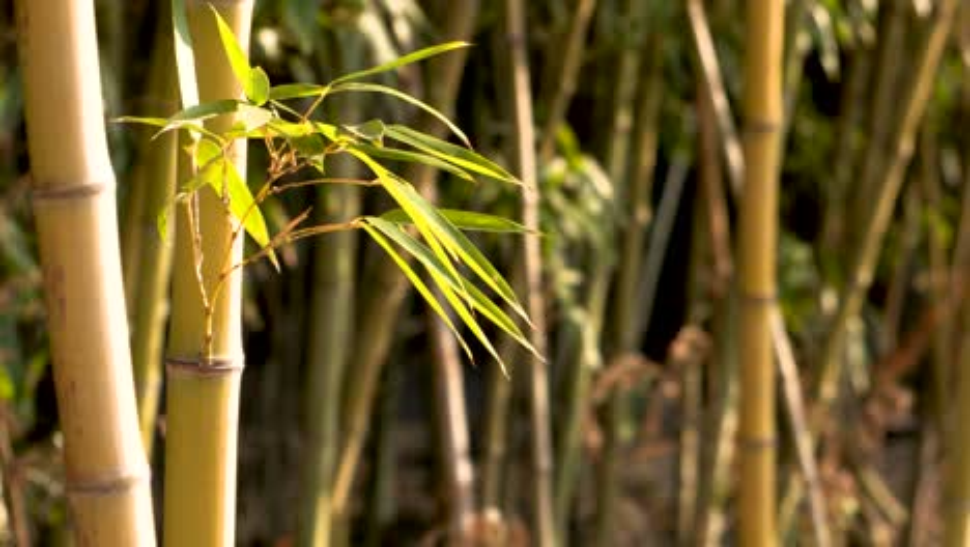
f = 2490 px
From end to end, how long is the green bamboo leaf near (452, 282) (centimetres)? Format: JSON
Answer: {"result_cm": 11}
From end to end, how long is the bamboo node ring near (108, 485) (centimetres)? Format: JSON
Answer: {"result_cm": 4}
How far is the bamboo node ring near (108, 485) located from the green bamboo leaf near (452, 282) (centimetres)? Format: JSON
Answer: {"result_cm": 21}
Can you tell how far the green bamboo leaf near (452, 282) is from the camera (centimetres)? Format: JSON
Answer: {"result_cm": 126}
